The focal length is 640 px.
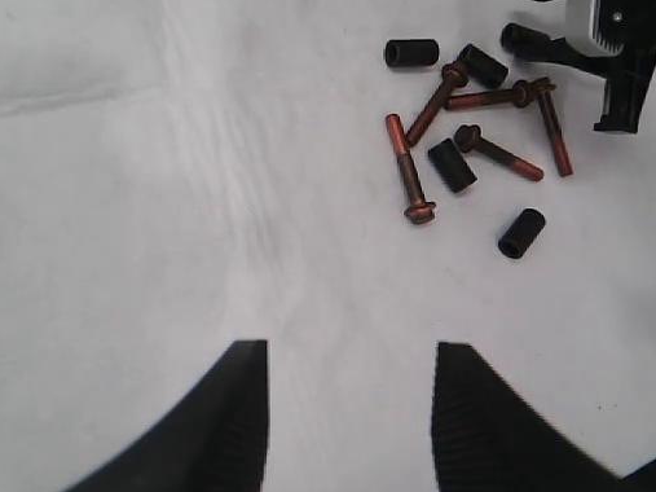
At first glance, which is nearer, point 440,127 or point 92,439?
point 92,439

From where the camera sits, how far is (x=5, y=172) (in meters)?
0.31

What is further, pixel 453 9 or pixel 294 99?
pixel 453 9

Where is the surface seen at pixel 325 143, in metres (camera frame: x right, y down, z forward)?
(-0.002, -0.063, 0.385)

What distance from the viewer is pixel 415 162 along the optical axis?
0.41 m

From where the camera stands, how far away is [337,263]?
37.0 cm

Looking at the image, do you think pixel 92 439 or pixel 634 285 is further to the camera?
pixel 634 285

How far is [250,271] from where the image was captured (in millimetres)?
348

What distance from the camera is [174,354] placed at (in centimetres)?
32.4

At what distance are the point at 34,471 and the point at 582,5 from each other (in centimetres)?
32.6

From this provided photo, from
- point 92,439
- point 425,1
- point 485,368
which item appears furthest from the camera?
point 425,1

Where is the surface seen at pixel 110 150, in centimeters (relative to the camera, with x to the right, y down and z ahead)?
(-11.2, -4.9, 33.5)

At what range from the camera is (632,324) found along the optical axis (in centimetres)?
44.8

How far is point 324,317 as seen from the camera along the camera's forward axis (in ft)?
1.18

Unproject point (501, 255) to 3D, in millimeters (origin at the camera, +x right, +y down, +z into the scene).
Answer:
(114, 6, 417)

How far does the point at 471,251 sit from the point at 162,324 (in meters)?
0.20

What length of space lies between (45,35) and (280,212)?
0.15m

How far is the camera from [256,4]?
38.8 centimetres

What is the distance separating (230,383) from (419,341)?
292mm

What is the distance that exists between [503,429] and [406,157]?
1.054 feet

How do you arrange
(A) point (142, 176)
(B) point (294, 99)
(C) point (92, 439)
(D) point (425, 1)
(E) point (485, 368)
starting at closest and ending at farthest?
(E) point (485, 368) → (C) point (92, 439) → (A) point (142, 176) → (B) point (294, 99) → (D) point (425, 1)

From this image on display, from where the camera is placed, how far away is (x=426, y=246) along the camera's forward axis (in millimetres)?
396

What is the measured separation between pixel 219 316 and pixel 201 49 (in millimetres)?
154
